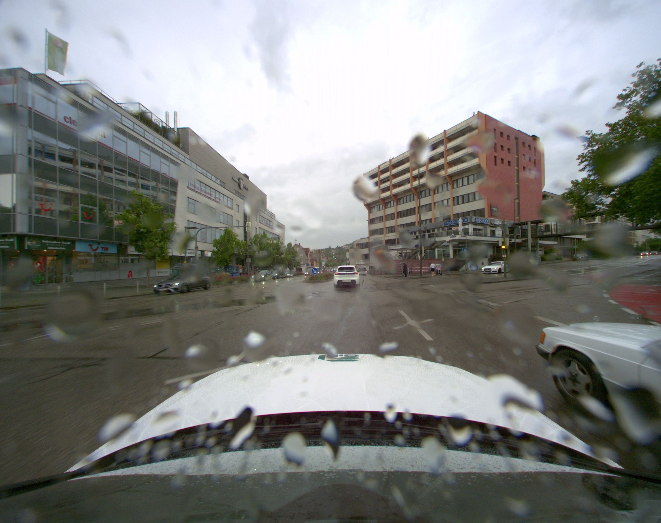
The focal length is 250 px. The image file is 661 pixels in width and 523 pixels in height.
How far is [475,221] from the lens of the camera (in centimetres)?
4531

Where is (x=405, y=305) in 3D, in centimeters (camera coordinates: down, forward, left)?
(156, 863, -245)

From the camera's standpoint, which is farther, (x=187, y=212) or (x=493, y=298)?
(x=187, y=212)

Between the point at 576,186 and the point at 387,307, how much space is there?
21501 millimetres

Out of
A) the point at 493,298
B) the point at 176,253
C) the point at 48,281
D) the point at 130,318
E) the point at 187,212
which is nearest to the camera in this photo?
the point at 130,318

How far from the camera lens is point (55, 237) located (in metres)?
20.8

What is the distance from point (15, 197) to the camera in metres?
18.1

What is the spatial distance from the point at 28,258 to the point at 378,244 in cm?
6876

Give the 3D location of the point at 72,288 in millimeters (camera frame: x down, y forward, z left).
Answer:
(2516, 22072, 23413)

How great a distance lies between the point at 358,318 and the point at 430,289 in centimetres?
809

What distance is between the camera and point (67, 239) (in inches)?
876

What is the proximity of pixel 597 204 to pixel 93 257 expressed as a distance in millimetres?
45737

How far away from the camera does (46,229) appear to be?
19.4 m

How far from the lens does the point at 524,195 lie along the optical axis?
55349 mm

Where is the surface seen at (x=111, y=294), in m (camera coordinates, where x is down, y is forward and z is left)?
(2.40, 17.30, 15.65)

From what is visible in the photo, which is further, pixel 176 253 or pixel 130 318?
pixel 176 253

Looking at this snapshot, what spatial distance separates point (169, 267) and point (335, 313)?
37114 mm

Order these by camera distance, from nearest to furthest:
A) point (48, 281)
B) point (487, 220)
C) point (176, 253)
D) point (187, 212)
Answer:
point (48, 281)
point (176, 253)
point (187, 212)
point (487, 220)

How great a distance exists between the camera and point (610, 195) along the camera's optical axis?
17.3 meters

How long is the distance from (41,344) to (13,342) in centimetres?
99

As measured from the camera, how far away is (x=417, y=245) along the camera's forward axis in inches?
2207

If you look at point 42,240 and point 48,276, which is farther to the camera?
point 48,276

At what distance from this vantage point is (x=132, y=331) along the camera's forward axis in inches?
237
